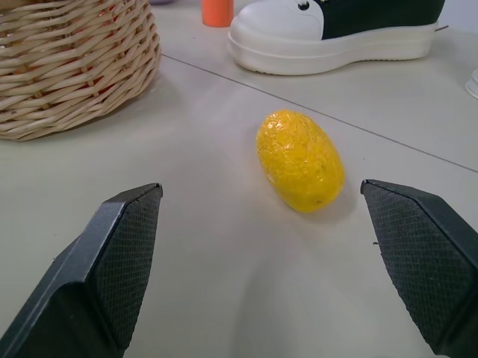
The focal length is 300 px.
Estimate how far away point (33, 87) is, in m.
0.187
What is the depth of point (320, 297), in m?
0.138
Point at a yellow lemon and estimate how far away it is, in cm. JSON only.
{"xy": [301, 163], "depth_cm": 16.4}
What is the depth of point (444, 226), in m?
0.065
